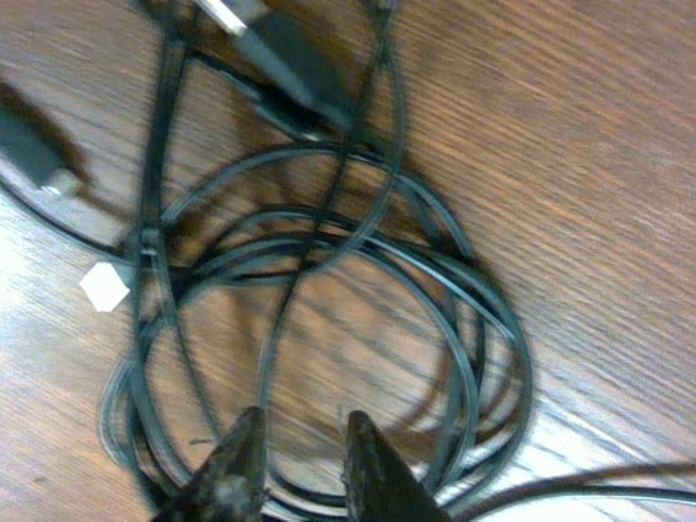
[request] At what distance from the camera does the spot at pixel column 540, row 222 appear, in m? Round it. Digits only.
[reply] 0.13
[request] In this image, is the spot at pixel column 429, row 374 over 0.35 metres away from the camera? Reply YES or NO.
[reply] NO
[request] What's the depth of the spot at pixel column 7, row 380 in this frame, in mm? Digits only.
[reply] 156
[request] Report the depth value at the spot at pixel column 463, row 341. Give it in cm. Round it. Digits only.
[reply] 14
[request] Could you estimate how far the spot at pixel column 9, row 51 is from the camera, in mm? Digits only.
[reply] 131
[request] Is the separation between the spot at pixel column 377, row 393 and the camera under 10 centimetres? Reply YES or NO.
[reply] NO
